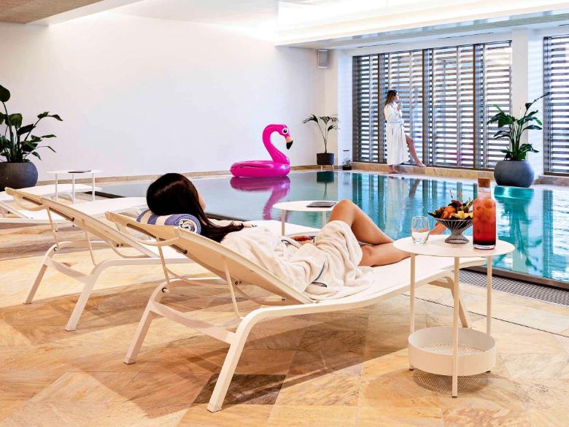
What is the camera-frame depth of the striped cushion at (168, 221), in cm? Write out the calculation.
Edges: (137, 216), (201, 228)
Actual span parallel to the image plane: about 31.0 cm
Apparent span = sqrt((201 - 137)^2 + (228 - 216)^2) = 65 px
Focal length: about 640 px
Distance = focal length * actual span / apparent span = 640 * 31.0 / 65 = 305.2 cm
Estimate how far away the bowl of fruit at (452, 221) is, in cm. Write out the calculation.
Edges: (453, 198), (453, 244)
Actual span parallel to the image plane: about 20.1 cm
Apparent span = 244 - 198 = 46 px
Distance = focal length * actual span / apparent span = 640 * 20.1 / 46 = 279.7 cm
